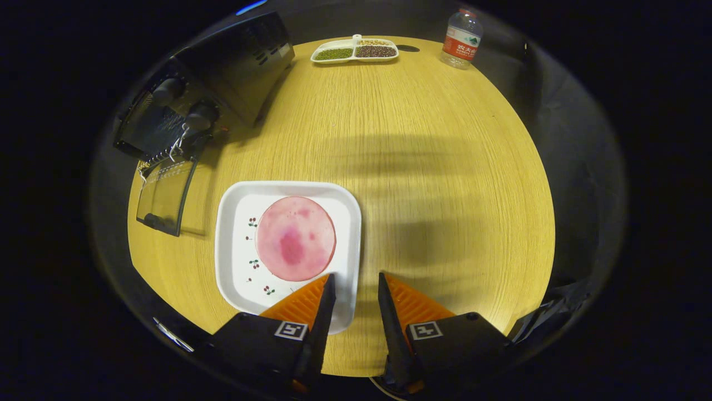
the round wooden table at (445, 184) to the white square plate at (235, 257) straight line: 0.225 meters
closest between pixel (247, 160) and the white square plate at (235, 257): The white square plate at (235, 257)
pixel (258, 276) to pixel (235, 235) straight line: 0.056 meters
depth of the round wooden table at (445, 184): 0.143 meters
camera range to pixel (235, 235): 0.154 meters
estimated depth of pixel (379, 230): 0.142 meters
direct distance pixel (390, 192)–pixel (379, 230): 0.036 meters
depth to pixel (272, 244): 0.147 meters
